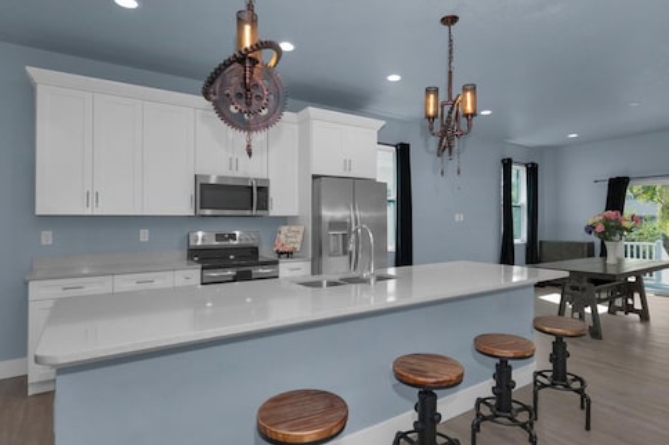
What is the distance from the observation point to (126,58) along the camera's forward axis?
12.8ft

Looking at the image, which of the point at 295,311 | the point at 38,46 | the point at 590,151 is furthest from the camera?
the point at 590,151

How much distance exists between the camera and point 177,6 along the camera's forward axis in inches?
117

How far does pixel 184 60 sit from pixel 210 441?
3.31 metres

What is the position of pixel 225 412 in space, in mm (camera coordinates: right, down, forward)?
(-473, 838, 1804)

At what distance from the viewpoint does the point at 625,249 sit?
7.43m

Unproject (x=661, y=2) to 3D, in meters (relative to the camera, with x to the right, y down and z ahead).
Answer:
(2.19, -1.47, 2.74)

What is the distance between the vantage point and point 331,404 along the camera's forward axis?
1.51 metres

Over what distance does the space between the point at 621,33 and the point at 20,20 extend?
4529 mm

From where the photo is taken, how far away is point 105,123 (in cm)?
369

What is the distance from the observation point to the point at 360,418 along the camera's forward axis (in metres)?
2.23

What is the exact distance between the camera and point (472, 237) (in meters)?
6.86

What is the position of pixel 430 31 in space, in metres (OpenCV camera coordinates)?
(0.74, -1.45, 3.21)

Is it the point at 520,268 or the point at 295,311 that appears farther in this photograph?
the point at 520,268

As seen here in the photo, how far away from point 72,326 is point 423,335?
6.07 feet

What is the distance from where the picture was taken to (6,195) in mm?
3641

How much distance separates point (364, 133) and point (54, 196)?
306cm

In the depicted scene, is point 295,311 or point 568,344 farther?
point 568,344

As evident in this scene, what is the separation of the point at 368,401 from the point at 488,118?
15.7ft

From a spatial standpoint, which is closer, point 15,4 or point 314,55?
point 15,4

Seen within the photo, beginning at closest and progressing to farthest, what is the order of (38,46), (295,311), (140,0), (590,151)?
1. (295,311)
2. (140,0)
3. (38,46)
4. (590,151)

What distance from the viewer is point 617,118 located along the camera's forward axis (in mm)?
5750

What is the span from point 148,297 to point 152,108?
7.90 ft
